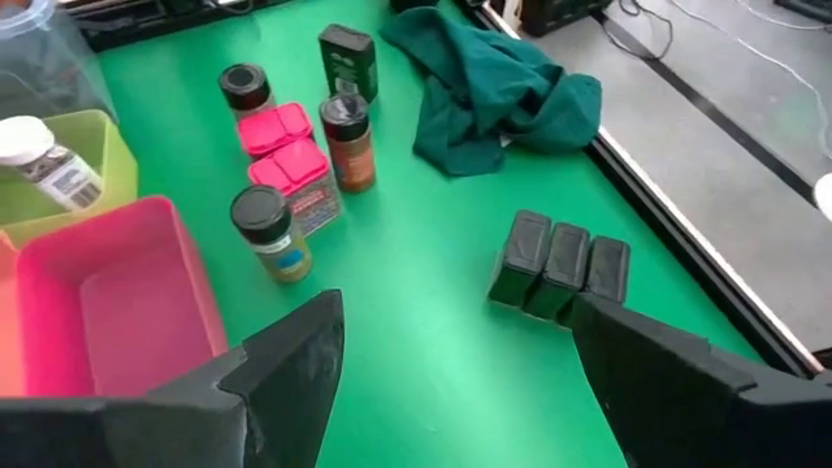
Q1. Nudging the dark-lidded jar at pixel (261, 213) sideways with fingers on its left side in the camera's view: toward the gripper or away from the gripper?
A1. Toward the gripper.

Q2. Hooking the dark-lidded jar at pixel (261, 213) and towing it rightward across the picture would take it which way, toward the centre or away from the centre?
A2. Toward the centre.

